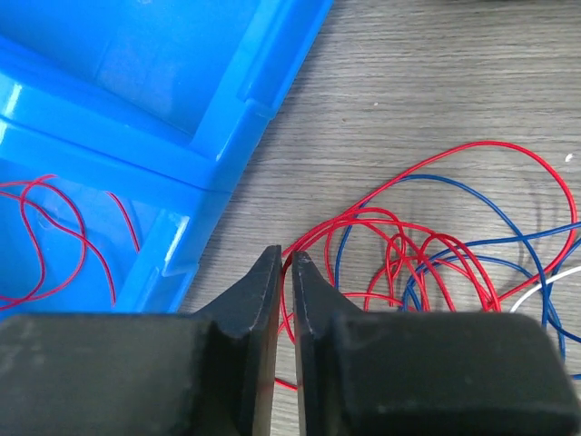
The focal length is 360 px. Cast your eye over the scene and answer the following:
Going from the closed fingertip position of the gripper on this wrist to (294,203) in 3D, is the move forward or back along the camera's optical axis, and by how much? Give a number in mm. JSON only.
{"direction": "forward", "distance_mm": 42}

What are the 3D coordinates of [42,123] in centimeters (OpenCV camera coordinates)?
(-7.2, -2.7, 10.1)

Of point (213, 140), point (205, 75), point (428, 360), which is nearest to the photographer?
point (428, 360)

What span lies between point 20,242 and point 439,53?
27.5cm

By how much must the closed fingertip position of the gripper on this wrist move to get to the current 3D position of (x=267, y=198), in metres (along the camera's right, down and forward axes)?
(-0.011, -0.028, 0.046)

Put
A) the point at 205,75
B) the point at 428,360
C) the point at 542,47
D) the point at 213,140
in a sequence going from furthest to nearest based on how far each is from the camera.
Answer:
the point at 205,75
the point at 542,47
the point at 213,140
the point at 428,360

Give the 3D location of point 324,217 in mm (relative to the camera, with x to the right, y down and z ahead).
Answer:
(17, 0, 188)

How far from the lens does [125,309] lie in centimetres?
15.4

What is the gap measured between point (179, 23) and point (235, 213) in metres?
0.114

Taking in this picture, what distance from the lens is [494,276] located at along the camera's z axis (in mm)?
171

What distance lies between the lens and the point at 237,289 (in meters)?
0.099

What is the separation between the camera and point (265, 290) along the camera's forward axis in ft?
0.321

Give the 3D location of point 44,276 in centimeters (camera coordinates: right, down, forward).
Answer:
(-15.9, 3.8, 22.5)

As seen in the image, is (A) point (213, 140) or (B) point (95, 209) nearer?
(A) point (213, 140)

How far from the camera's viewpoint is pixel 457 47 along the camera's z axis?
0.172 meters

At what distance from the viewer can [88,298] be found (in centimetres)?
21.9

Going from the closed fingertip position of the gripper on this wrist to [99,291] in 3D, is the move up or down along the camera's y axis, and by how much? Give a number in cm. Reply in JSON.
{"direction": "down", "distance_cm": 2.7}

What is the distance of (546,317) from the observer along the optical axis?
165mm

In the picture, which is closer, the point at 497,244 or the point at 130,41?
the point at 497,244

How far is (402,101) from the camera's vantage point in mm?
178

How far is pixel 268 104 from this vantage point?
0.160 m

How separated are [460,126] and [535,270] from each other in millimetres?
77

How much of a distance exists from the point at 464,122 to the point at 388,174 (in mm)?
43

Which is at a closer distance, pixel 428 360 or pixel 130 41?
pixel 428 360

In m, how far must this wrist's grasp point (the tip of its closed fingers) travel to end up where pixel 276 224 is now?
0.047

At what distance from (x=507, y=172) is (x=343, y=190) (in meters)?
0.079

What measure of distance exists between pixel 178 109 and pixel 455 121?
0.149 meters
